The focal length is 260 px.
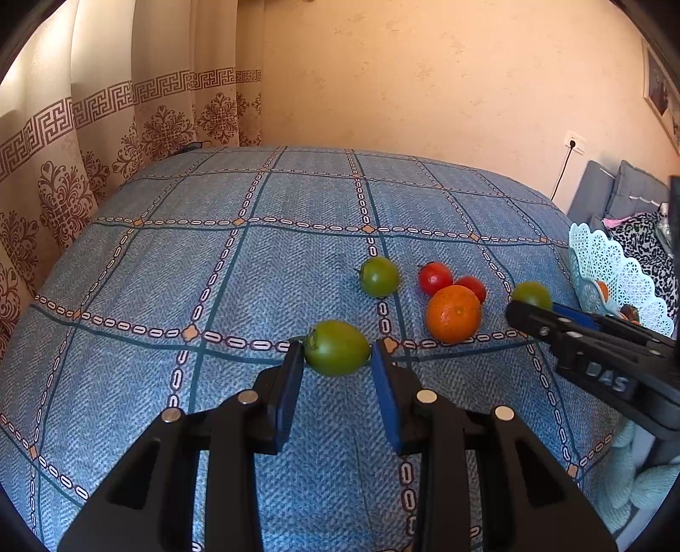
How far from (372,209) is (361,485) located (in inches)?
9.95

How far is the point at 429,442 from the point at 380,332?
10.9 centimetres

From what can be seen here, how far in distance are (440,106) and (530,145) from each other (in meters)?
0.509

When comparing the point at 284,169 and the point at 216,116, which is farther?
the point at 216,116

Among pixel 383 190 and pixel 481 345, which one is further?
pixel 383 190

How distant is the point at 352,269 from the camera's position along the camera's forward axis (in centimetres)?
21.0

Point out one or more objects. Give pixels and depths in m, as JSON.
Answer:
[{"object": "orange", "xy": [453, 314], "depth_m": 0.151}, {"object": "green tomato", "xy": [337, 348], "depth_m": 0.111}]

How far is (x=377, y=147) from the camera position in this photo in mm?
971

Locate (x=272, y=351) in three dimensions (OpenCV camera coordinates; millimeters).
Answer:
(-39, 42, 150)

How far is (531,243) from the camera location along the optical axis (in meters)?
0.263

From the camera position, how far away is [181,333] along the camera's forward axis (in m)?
0.145

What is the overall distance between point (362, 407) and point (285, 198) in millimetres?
226

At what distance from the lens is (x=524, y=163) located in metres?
0.928

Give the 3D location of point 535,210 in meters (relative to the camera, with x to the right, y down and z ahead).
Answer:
(0.336, -0.119, 0.336)

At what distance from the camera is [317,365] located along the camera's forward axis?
0.113 m

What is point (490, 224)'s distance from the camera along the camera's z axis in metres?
0.286

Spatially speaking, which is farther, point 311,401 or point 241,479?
point 311,401

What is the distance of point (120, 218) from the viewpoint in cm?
22.4
